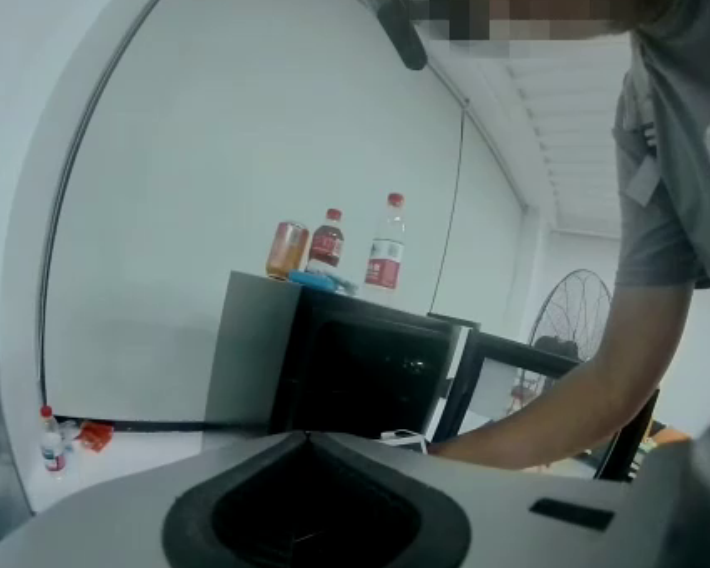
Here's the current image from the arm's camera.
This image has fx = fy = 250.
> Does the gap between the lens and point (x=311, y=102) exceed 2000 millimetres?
No.
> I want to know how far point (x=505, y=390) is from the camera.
429 millimetres.
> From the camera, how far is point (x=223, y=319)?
489 millimetres.
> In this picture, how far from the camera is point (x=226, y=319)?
470 millimetres.
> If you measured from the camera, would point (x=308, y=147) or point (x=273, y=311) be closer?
Point (x=273, y=311).
